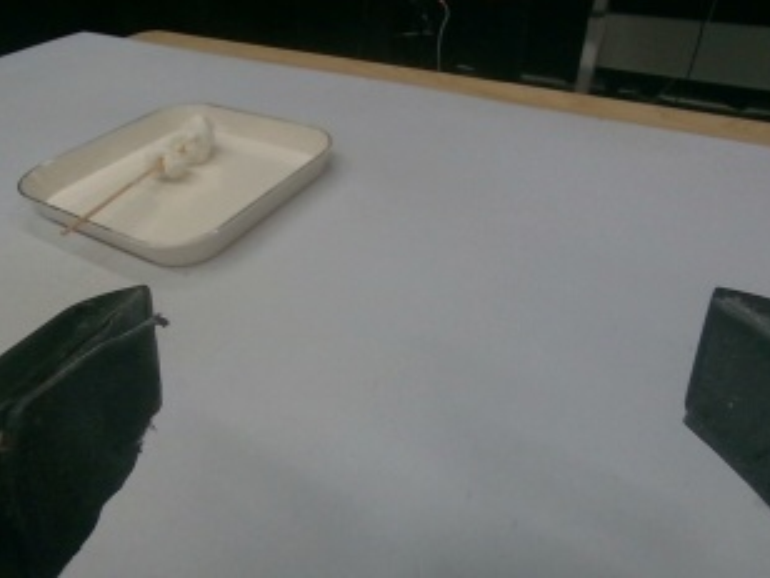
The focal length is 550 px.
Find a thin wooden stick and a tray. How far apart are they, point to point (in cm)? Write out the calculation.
Thin wooden stick: pixel (78, 221), depth ≈ 29.1 cm
Tray: pixel (173, 221), depth ≈ 31.1 cm
Offset in the image plane ≈ 4.5 cm
Depth offset = 31.1 − 29.1 = 2.0 cm
Total distance = √(offset in the image plane² + depth offset²) = √(4.5² + 2.0²) = 4.9 cm
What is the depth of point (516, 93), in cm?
48.8
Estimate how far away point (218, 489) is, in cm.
18.4
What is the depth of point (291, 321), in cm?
24.6
